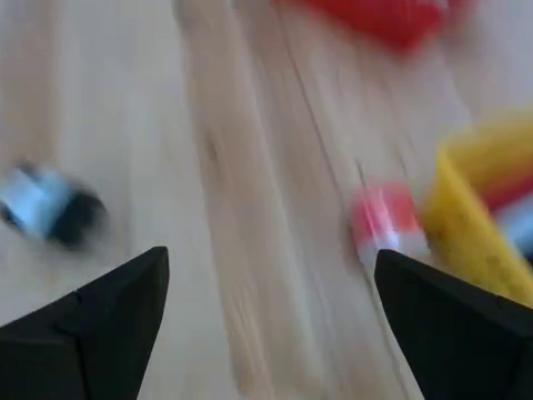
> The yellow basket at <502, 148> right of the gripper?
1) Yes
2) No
1
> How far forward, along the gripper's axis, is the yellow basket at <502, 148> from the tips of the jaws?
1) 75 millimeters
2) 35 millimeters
1
